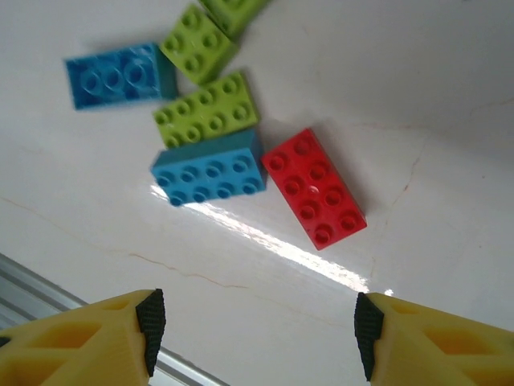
spatial distance the blue lego seen at [134, 72] to the lime brick seen at [218, 110]: 5.5cm.
required jaw opening for the lime brick seen at [218, 110]: 2.8cm.
the blue lego seen at [134, 72] depth estimate: 18.6cm.
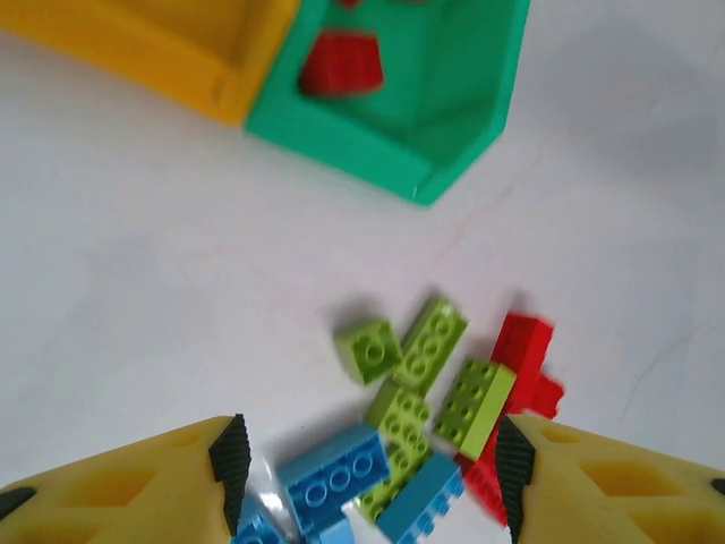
spatial distance the lime green brick seen at [368, 346] to the light blue hollow plastic brick seen at [257, 520]: 11.2cm.
required jaw opening for the lime green brick seen at [368, 346]: 3.6cm.
the lime green brick seen at [368, 346] depth estimate: 26.8cm.
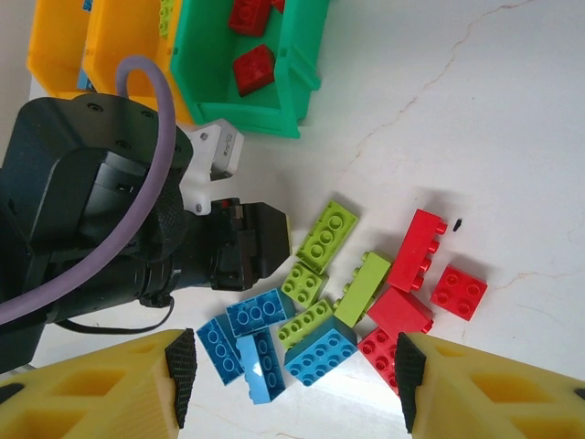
spatial distance the blue brick seen at [332, 343] to the blue lego seen at [218, 340]: 12.6cm.
required jaw opening for the blue brick seen at [332, 343]: 3.5cm.
the blue brick seen at [332, 343] depth estimate: 30.7cm.
